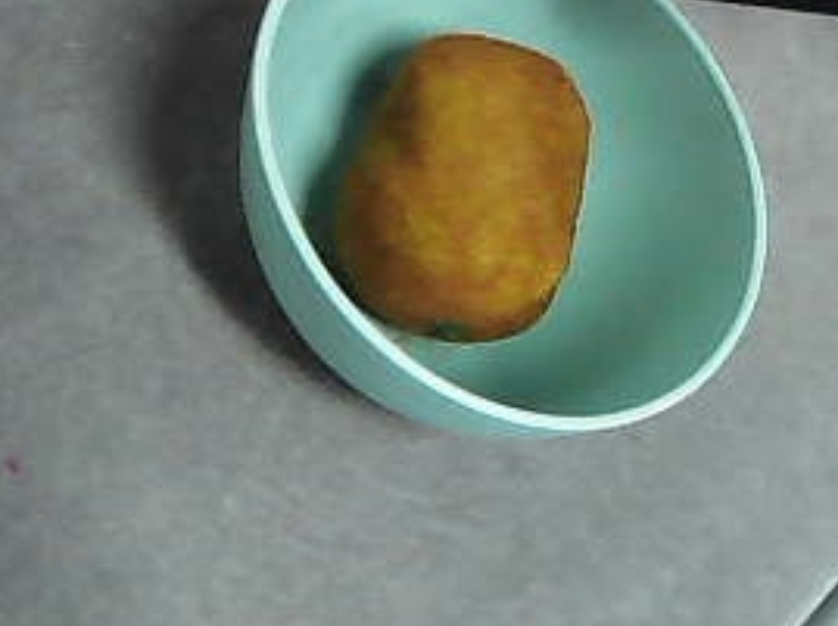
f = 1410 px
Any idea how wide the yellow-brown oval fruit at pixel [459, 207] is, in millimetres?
51 millimetres or so.
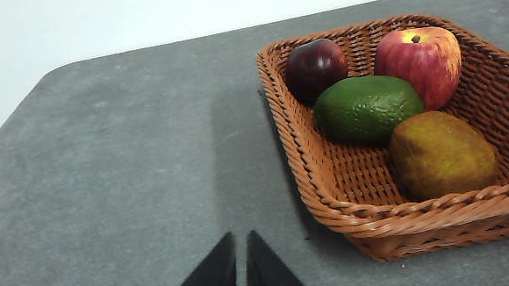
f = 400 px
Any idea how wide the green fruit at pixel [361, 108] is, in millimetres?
55 millimetres or so.
